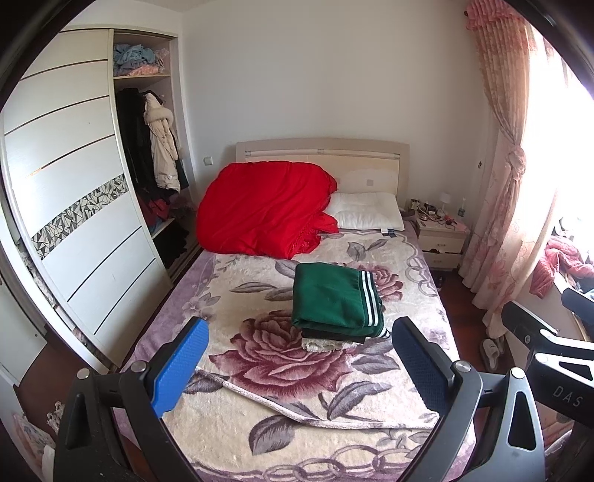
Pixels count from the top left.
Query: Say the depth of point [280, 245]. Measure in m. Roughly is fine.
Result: About 1.20 metres.
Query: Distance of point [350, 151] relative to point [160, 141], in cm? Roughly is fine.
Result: The distance is about 147 centimetres.
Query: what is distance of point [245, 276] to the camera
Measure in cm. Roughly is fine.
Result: It's about 111 centimetres away.
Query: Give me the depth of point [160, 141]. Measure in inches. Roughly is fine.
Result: Point [160, 141] sits about 54 inches away.
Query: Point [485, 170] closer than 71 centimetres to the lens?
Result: no
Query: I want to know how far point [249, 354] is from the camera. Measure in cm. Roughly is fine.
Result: Estimated at 75 centimetres.
